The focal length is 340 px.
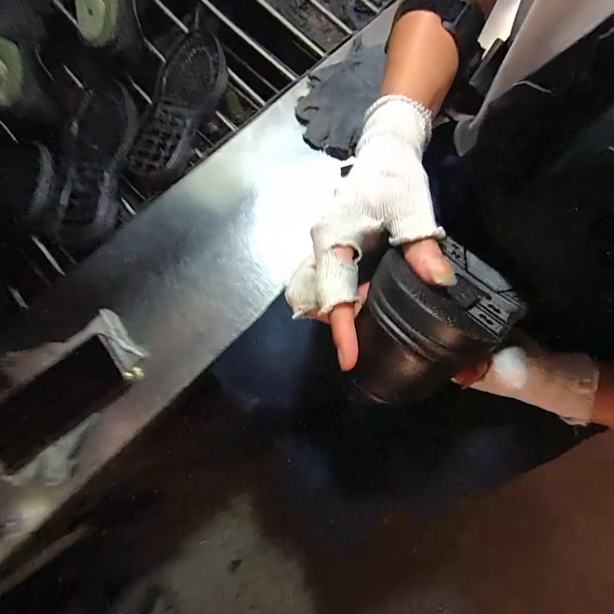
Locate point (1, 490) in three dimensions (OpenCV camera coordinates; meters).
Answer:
(-0.340, 0.202, 0.425)

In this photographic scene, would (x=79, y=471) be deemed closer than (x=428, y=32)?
No

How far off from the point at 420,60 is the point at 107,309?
1.447 ft

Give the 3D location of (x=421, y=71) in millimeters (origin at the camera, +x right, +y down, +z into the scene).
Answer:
(102, -209, 271)

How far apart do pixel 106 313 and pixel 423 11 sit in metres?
0.461

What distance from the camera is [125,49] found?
515 millimetres

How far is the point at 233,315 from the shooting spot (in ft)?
1.425

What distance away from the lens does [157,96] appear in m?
0.523

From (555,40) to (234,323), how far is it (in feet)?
1.299

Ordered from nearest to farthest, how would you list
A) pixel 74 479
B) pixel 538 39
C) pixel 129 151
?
pixel 538 39 < pixel 74 479 < pixel 129 151

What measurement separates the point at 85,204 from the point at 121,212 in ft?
0.176

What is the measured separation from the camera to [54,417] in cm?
43.0

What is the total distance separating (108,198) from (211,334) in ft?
0.820

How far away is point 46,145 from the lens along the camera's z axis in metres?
0.490

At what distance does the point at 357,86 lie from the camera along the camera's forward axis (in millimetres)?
441

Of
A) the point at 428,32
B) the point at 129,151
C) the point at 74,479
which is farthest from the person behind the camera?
the point at 129,151

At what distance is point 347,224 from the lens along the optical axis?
0.729 ft

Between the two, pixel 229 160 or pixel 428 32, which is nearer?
pixel 428 32

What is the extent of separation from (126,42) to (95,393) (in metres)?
0.516

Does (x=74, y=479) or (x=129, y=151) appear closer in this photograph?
(x=74, y=479)

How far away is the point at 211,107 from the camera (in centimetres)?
51.1

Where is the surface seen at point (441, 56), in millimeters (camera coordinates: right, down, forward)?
(118, -219, 265)

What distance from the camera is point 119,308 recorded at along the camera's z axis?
44.5cm
